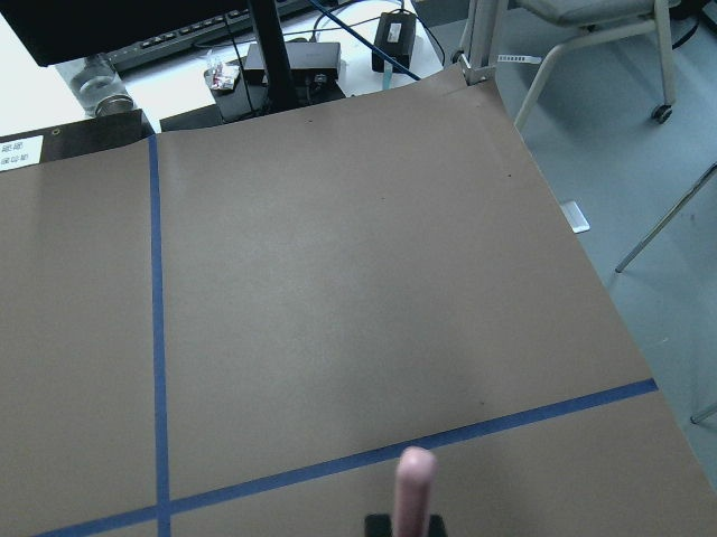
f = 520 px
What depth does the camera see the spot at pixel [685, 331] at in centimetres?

137.5 centimeters

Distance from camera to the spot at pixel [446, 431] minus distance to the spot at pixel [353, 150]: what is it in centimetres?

-16.0 centimeters

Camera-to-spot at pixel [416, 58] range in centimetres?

79.4 centimeters

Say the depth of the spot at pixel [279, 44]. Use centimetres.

64.6 centimeters

